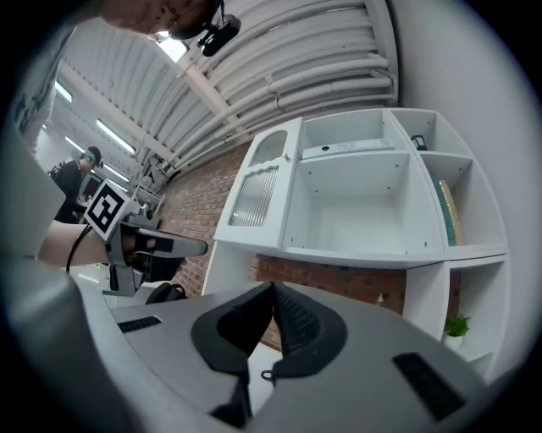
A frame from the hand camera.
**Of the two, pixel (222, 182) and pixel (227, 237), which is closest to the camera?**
Pixel (227, 237) is the nearer one.

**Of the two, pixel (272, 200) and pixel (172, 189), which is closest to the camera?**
Pixel (272, 200) is the nearer one.

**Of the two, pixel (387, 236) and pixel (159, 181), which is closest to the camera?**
Pixel (387, 236) is the nearer one.

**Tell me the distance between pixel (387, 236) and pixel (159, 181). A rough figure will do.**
491 cm

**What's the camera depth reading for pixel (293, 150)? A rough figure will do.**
It's about 46 cm away.

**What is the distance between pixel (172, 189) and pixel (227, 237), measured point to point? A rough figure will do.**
Around 316 cm, point to point.

